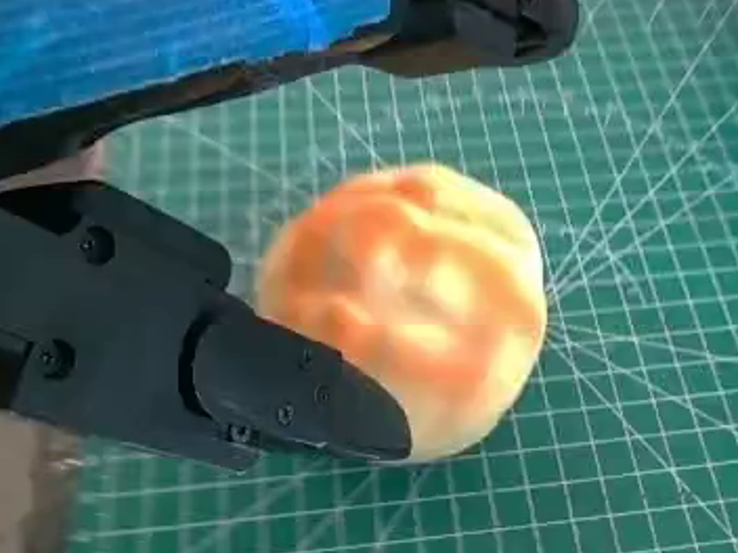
Which of the spot at (533, 70) and the spot at (338, 319) is the camera farther from? Answer: the spot at (533, 70)
Can you tell me whether the spot at (313, 95) or the roll at (409, 300) is closer to the camera? Answer: the roll at (409, 300)
What distance is there between the spot at (338, 319) and the roll at (409, 300)? Answer: about 15 mm
Tell me the distance from the viewpoint to the spot at (183, 216). Answer: about 255 mm
closer to camera: the spot at (684, 13) or the spot at (705, 298)? Answer: the spot at (705, 298)
What's the spatial distance between the spot at (533, 70) and the spot at (59, 329)? Answer: about 234 mm
What's the distance from my viewpoint to the spot at (59, 329)? Answer: about 85 mm
